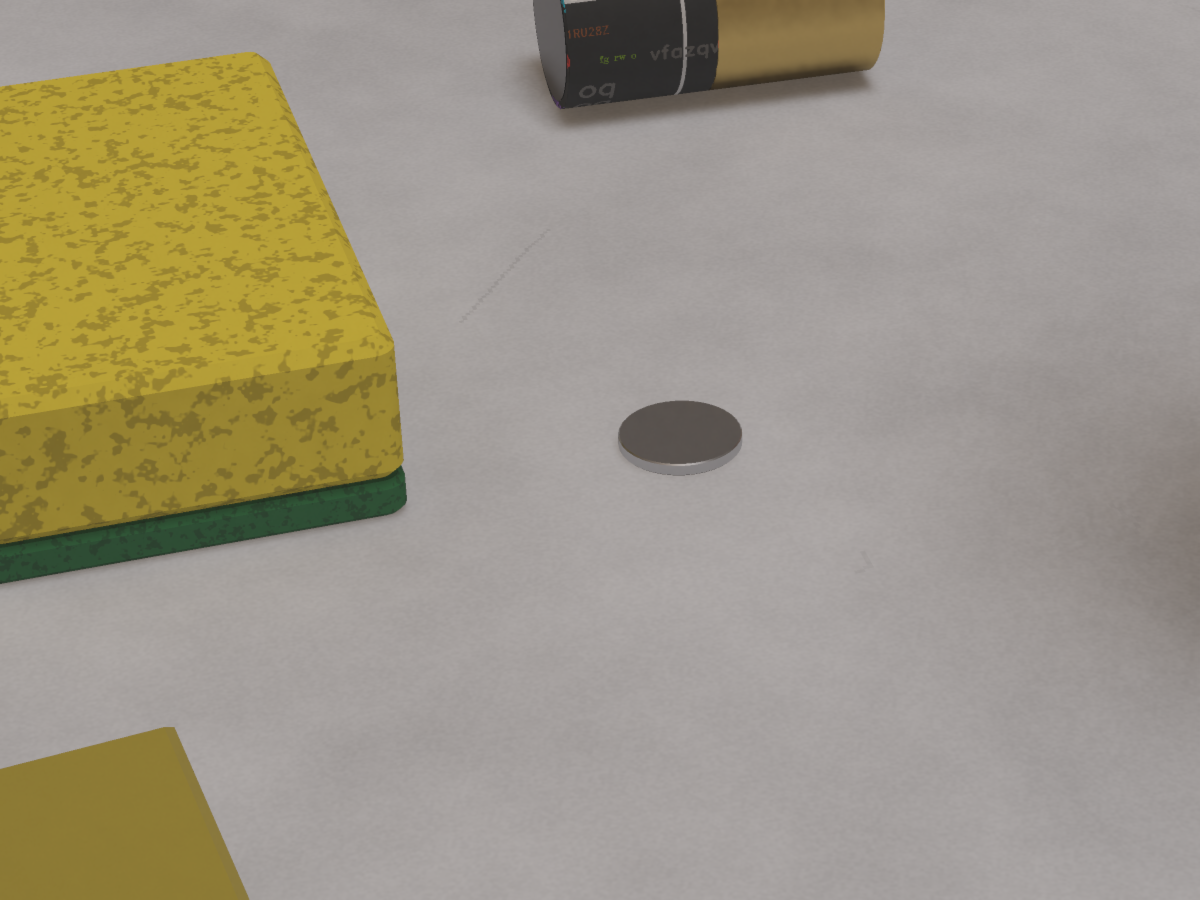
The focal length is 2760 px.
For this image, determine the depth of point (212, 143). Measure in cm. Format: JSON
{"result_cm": 44.9}
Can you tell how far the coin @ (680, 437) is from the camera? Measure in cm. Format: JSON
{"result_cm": 41.9}
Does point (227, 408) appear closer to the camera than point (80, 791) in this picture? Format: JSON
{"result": false}
